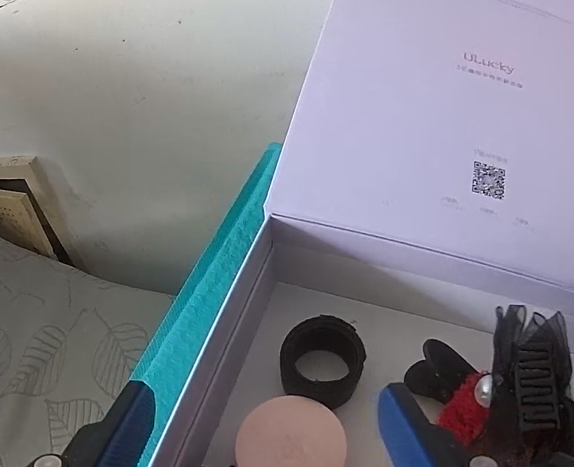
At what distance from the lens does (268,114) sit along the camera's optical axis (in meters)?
0.44

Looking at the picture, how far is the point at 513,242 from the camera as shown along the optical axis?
183mm

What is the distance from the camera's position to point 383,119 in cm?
21.6

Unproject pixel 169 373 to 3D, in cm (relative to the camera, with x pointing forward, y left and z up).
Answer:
(20.8, 6.7, -7.8)

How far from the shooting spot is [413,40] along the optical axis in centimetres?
23.4

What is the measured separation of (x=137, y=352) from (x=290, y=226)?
43.4 cm

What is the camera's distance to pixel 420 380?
0.19m

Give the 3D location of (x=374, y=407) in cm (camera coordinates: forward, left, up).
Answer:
(19.2, -4.8, -9.0)

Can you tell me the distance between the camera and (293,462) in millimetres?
155

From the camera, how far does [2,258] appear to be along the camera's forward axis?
0.55 m

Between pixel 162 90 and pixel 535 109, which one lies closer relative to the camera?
pixel 535 109

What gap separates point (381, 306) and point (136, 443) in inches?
6.81

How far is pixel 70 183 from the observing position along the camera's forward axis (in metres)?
0.58

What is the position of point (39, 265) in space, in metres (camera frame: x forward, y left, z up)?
(0.604, 0.437, -0.046)

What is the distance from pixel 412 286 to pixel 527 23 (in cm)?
22.6

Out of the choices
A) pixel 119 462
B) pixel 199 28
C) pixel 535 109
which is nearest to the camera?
pixel 119 462

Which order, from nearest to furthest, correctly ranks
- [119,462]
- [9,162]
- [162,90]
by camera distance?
[119,462]
[162,90]
[9,162]

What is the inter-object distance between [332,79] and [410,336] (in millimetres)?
160

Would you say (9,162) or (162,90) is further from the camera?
(9,162)

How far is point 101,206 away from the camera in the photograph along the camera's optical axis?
60.8cm

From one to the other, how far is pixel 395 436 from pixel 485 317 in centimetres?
14.2

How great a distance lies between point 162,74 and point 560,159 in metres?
0.41

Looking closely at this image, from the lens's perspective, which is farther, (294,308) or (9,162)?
(9,162)
